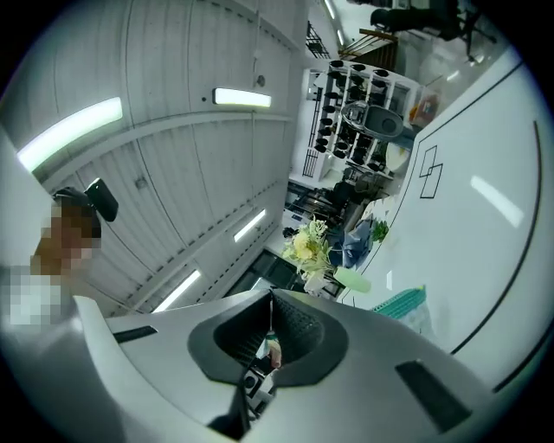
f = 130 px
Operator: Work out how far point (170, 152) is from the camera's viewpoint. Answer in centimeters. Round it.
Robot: Close to 122 centimeters.
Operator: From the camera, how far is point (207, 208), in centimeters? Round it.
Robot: About 215 centimeters.
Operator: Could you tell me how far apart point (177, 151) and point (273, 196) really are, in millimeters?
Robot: Approximately 2992 millimeters.
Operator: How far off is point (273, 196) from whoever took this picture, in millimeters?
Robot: The camera is 4049 millimeters from point (273, 196).
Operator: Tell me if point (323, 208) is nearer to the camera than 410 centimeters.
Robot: no
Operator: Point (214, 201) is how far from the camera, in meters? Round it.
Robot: Looks like 2.22 meters.
